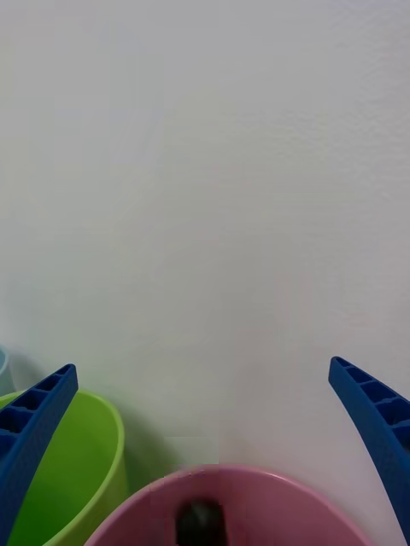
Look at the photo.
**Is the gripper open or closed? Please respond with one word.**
Open

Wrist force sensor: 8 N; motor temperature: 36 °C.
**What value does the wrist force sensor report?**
The wrist force sensor reports 8 N.

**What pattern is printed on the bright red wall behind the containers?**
The wall is not bright red but a plain whitish grey, and no printed pattern is visible on it.

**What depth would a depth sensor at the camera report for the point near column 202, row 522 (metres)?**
In camera coordinates, the point near column 202, row 522 has a depth of 0.215 m.

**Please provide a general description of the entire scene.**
A plain, pale wall fills most of the view, with round, open-topped containers along the bottom, one green and one pink, and part of a light blue object at the left edge. A small, blurry dark item appears within the pink container. Two blue gripper fingers extend into the view from the left and right sides.

